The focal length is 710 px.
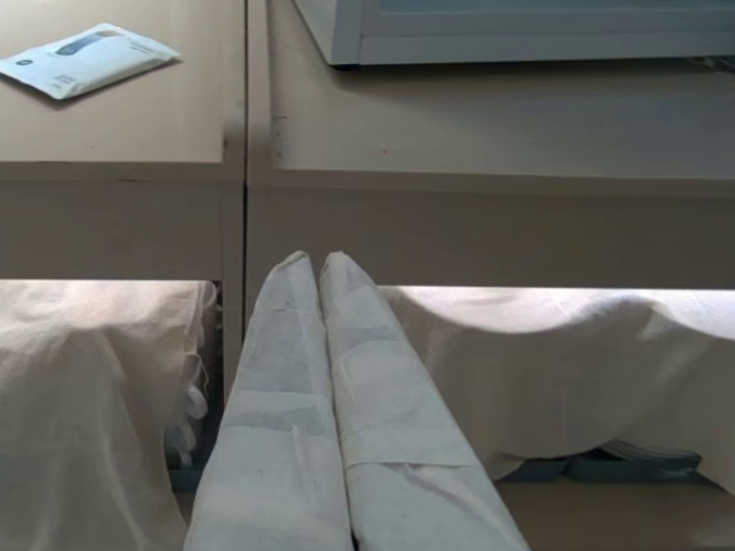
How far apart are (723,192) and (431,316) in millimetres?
308

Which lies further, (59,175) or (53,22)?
(53,22)

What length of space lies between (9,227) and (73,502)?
40.0 centimetres

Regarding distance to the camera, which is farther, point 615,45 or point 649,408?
point 649,408

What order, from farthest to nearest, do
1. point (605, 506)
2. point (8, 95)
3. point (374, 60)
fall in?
point (605, 506)
point (374, 60)
point (8, 95)

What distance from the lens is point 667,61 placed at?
669 millimetres

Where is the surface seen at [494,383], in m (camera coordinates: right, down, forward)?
(0.132, 0.117, 0.790)

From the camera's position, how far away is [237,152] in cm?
45.7

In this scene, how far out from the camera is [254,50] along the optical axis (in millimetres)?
535

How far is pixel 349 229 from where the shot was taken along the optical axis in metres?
0.51

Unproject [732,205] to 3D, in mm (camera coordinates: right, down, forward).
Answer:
(246, -46, 538)

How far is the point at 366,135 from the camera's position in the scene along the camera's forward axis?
1.687ft

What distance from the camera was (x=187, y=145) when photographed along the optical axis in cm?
47.1

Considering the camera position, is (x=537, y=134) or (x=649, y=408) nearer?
(x=537, y=134)

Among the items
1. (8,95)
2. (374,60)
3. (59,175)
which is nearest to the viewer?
(59,175)

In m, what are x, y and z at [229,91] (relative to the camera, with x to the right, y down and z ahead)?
(-0.093, -0.122, 0.478)

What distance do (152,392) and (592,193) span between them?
18.94 inches

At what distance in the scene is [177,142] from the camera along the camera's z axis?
472 mm

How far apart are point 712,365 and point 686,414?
0.07 meters

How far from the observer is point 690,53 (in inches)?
25.17

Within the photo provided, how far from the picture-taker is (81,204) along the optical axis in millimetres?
461

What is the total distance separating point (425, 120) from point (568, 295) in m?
0.34

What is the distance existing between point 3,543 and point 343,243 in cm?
55.0
